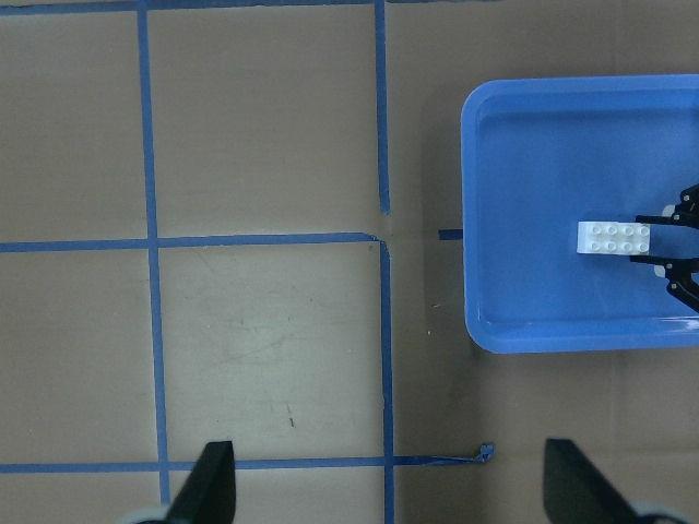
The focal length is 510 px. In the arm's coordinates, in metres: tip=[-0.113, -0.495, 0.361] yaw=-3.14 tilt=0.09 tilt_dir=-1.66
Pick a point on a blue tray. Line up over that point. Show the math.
Blue tray: at (481, 218)
Going straight down, the gripper lands at: (364, 311)
Offset right in the image ≈ 0.122 m
Offset up in the image ≈ 0.095 m
Image right, in the arm's axes = (cos(yaw), sin(yaw)) = (cos(-3.14), sin(-3.14)) = (-1.000, -0.002)
Image up, in the arm's axes = (-sin(yaw), cos(yaw)) = (0.002, -1.000)
Move = offset right × image right + offset up × image up = 0.122 × (-1.000, -0.002) + 0.095 × (0.002, -1.000) = (-0.122, -0.095) m
New position = tip + move = (-0.113, -0.495) + (-0.122, -0.095) = (-0.235, -0.590) m
Length of the move = √((-0.122)² + (-0.095)²) = 0.155 m
Already lined up (within 0.02 m)? 0.155 ≥ 0.02, so no
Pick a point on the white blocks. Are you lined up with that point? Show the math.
White blocks: at (614, 237)
Going straight down, the gripper lands at: (364, 311)
Offset right in the image ≈ 0.250 m
Offset up in the image ≈ 0.072 m
Image right, in the arm's axes = (cos(yaw), sin(yaw)) = (cos(-3.14), sin(-3.14)) = (-1.000, -0.002)
Image up, in the arm's axes = (-sin(yaw), cos(yaw)) = (0.002, -1.000)
Move = offset right × image right + offset up × image up = 0.250 × (-1.000, -0.002) + 0.072 × (0.002, -1.000) = (-0.250, -0.072) m
New position = tip + move = (-0.113, -0.495) + (-0.250, -0.072) = (-0.363, -0.567) m
Length of the move = √((-0.250)² + (-0.072)²) = 0.260 m
Lined up (within 0.02 m)? 0.260 ≥ 0.02, so no
